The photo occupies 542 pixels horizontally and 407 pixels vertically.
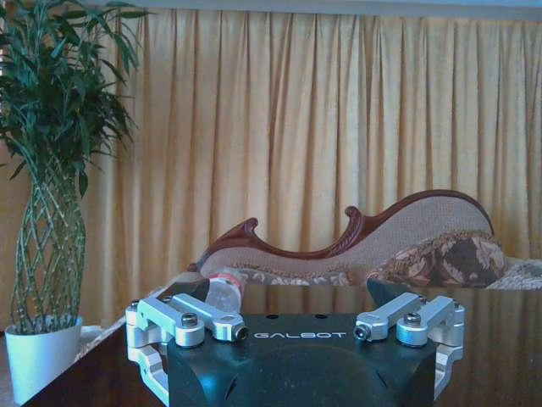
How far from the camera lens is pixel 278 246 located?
240.3cm

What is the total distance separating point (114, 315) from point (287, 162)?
1604 millimetres

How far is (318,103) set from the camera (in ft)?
7.845

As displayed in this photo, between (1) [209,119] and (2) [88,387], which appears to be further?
(1) [209,119]

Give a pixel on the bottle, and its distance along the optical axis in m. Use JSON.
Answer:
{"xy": [223, 287], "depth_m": 0.440}

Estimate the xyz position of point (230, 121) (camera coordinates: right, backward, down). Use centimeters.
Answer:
(-29.8, -238.4, -61.3)

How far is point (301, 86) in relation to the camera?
2386 millimetres

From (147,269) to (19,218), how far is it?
918 mm

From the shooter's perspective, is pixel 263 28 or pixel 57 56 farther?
pixel 263 28

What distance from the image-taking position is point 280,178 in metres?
2.414

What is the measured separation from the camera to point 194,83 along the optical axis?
7.763 ft

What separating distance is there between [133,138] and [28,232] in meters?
0.971

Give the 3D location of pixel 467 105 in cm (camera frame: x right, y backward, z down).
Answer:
(142.6, -243.0, -74.8)

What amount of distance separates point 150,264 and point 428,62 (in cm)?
249.3

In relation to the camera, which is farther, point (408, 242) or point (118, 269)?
point (118, 269)

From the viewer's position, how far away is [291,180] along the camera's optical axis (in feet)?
7.830

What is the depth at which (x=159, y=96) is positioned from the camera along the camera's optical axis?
235.5 centimetres

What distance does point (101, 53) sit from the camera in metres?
2.288
